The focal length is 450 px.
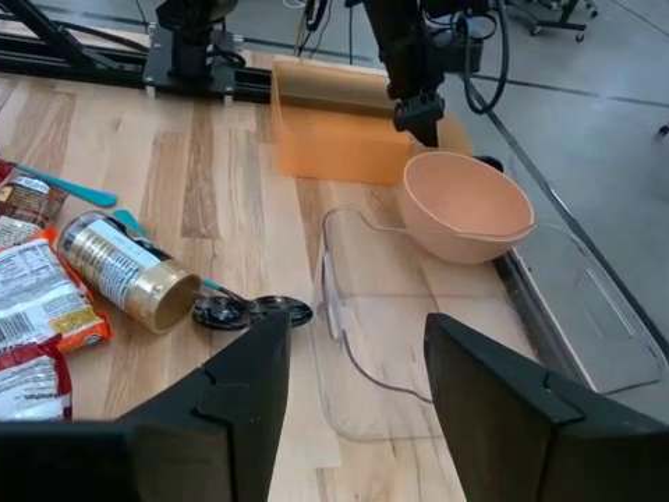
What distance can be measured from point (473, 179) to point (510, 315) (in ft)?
0.550

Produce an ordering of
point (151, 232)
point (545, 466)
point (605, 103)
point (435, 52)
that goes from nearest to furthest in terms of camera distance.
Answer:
point (545, 466), point (151, 232), point (435, 52), point (605, 103)

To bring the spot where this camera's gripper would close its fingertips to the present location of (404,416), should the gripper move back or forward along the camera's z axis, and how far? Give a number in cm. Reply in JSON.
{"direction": "forward", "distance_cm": 27.4}

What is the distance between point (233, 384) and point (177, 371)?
32.1cm

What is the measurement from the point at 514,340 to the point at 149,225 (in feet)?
1.292

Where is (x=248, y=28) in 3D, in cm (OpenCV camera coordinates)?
(-57.8, -149.5, 302.4)

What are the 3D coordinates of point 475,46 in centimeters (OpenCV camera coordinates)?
(16.1, -23.3, 52.3)

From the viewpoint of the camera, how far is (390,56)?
528mm

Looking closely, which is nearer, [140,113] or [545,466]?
[545,466]

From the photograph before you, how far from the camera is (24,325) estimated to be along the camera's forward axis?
32.1 centimetres

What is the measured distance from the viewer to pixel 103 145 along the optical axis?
0.529m

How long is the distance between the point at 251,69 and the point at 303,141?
229 millimetres

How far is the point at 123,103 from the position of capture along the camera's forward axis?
59.6cm

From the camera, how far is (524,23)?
4.352 meters

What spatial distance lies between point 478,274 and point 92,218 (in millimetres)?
405

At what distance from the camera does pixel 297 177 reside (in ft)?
1.878

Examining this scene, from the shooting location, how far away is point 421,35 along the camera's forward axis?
51.4 centimetres

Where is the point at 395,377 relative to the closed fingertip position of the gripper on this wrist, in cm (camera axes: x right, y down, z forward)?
(4.8, 9.4, 29.8)

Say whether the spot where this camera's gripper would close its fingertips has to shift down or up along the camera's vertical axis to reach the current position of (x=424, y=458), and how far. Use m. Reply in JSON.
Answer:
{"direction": "down", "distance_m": 0.146}

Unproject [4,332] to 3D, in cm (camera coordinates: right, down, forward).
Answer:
(-23.6, 5.8, 31.2)

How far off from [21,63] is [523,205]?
65.4cm

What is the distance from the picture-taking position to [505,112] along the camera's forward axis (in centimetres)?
291.3

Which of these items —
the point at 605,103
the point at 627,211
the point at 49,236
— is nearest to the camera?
the point at 49,236

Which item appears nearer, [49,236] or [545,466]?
[545,466]

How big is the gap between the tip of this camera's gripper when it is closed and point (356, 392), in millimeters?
296

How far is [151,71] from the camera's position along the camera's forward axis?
2.029 feet

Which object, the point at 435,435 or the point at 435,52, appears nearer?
the point at 435,435
